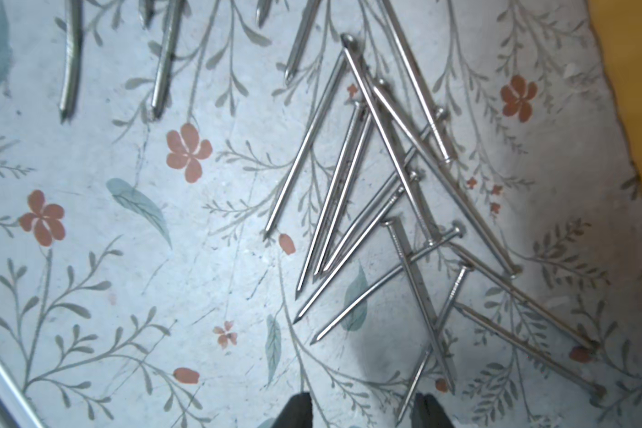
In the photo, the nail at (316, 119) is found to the left of the gripper.
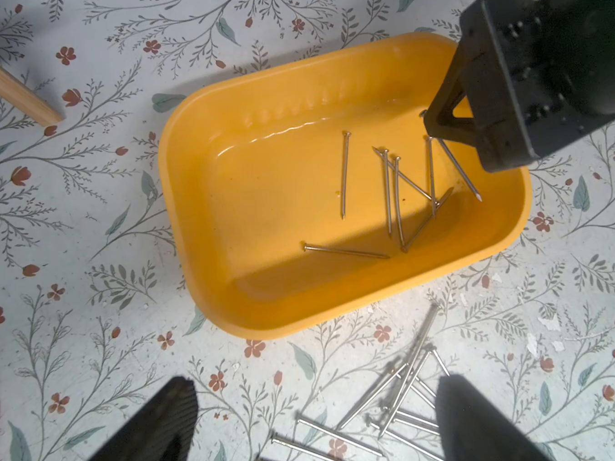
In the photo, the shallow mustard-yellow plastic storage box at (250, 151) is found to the left of the gripper.
